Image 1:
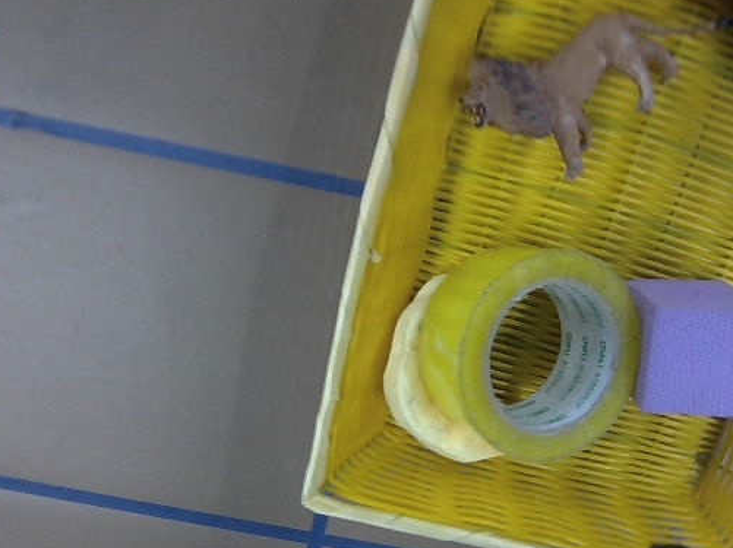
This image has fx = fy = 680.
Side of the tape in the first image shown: right.
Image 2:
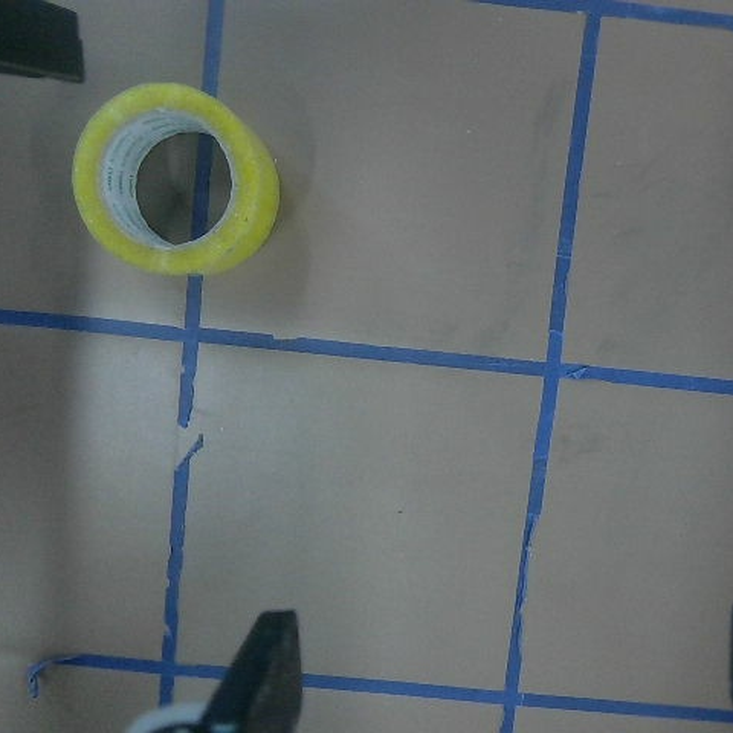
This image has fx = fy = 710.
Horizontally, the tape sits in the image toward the left.
